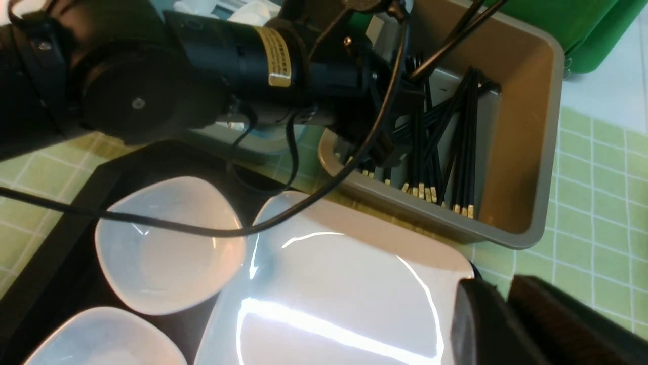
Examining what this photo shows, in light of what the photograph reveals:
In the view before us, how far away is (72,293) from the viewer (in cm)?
41.9

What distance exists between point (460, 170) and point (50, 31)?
0.44 meters

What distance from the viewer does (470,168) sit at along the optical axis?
0.55 meters

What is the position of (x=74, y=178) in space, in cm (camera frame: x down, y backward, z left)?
(-1.3, -47.1, 26.5)

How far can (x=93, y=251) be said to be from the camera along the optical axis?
17.18 inches

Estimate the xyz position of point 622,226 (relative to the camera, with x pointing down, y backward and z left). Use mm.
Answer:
(43, -565, -354)

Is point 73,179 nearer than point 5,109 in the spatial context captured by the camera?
No

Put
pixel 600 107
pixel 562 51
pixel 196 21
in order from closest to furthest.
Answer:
pixel 196 21, pixel 562 51, pixel 600 107

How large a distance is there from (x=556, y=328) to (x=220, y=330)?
375 mm

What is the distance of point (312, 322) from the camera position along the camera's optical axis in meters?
0.44

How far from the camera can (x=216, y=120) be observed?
27.3 cm

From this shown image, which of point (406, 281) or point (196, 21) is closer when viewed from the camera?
point (196, 21)

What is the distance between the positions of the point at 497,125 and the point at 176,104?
0.46 m

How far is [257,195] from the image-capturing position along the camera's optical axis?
496 millimetres

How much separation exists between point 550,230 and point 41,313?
531 mm

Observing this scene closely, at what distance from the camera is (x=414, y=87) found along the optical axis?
1.168 ft

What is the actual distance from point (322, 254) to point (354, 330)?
0.269 ft

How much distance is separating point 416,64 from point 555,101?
186 millimetres

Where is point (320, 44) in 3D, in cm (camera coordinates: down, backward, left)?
(-9.3, -29.1, 0.8)

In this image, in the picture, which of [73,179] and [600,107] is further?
[600,107]

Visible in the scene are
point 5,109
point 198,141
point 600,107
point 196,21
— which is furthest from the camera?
point 600,107

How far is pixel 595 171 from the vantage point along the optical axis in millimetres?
598

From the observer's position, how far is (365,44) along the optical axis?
31.8 cm
